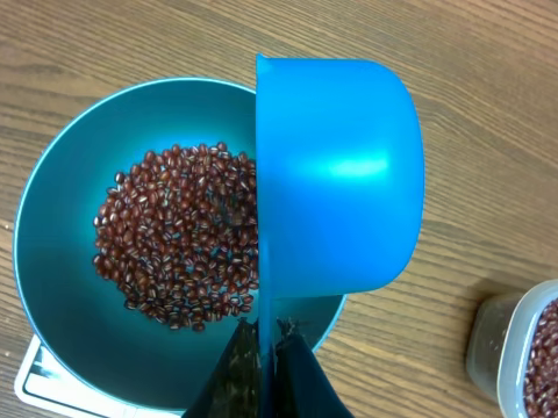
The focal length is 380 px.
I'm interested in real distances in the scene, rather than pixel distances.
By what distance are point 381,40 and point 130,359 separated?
1.036ft

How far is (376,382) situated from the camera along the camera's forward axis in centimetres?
30.3

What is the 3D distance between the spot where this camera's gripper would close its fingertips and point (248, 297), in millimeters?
153

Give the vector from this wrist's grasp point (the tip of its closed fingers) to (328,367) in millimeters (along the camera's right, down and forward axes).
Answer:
(39, 90, 202)

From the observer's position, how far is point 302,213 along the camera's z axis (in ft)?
0.297

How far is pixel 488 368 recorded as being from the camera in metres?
0.281

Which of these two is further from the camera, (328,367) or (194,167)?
(328,367)

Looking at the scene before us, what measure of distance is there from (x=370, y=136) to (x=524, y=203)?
12.75 inches

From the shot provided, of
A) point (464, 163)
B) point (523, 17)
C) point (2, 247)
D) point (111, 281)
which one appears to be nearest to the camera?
point (111, 281)

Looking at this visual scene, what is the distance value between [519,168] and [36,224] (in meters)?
0.380

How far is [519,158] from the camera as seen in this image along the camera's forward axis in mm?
347

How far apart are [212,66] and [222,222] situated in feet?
0.451

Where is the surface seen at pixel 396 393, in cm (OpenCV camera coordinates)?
(9.6, 14.9, 30.5)

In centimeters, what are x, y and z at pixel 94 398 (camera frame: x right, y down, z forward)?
(-12.3, 12.7, 25.1)

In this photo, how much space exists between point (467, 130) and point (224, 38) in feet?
0.748

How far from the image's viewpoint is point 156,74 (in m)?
0.293

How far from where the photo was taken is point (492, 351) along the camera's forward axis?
281mm

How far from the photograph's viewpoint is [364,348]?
30.3 cm

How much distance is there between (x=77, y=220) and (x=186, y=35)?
17.4 cm

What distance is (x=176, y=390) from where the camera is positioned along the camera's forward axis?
19.3 cm

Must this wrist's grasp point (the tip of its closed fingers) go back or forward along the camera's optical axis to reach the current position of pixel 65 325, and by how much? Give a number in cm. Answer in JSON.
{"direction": "forward", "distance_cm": 9.2}

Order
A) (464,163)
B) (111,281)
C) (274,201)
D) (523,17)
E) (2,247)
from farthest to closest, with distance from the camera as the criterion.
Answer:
(523,17) → (464,163) → (2,247) → (111,281) → (274,201)

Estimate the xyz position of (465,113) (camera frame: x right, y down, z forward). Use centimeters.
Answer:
(17.0, -8.7, 34.1)

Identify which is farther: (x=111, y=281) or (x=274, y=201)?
(x=111, y=281)

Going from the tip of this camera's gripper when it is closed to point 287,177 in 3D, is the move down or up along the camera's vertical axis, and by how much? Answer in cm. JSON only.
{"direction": "up", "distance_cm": 4.2}

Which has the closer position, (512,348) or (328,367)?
(512,348)

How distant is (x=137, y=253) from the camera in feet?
0.764
